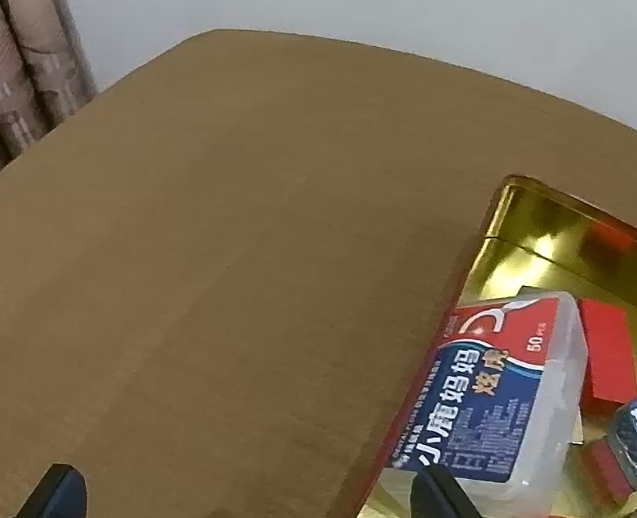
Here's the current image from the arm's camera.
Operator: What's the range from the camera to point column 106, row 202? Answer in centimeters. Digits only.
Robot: 31.7
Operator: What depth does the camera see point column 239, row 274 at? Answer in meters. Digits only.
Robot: 0.268
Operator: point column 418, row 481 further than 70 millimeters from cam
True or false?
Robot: true
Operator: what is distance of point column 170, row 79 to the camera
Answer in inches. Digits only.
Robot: 18.0
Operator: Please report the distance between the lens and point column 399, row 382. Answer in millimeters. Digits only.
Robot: 222
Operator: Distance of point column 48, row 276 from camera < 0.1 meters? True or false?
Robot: false
